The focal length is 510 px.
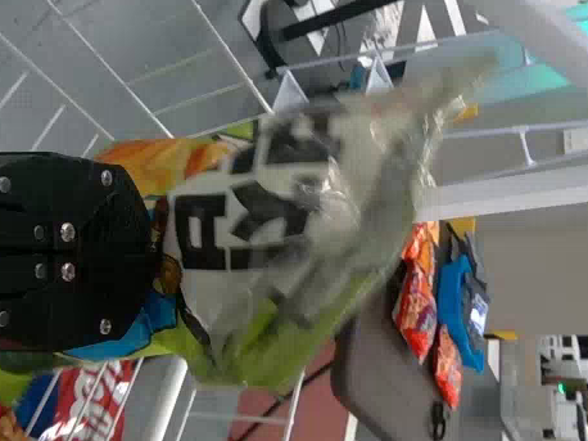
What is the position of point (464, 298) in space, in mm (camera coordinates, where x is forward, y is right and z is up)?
(1403, 484, -223)

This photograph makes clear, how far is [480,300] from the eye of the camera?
5.090ft

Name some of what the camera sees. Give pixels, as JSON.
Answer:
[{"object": "bag", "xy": [294, 212]}]

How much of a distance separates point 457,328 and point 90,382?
1.23m

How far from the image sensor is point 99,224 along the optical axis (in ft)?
0.47

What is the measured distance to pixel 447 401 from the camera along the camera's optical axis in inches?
52.87

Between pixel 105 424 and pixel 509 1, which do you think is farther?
pixel 105 424

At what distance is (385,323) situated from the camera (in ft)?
3.51

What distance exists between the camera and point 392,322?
1.10 metres

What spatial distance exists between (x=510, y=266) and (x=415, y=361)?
832 millimetres

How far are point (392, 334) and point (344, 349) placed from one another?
0.19m

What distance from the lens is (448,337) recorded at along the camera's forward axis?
4.442 feet

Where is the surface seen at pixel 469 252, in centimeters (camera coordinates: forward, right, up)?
(157.8, 55.8, -10.3)

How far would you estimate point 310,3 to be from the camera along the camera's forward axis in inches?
105.98

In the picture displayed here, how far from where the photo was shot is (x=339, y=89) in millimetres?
2780

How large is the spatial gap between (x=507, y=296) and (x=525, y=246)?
0.29 m
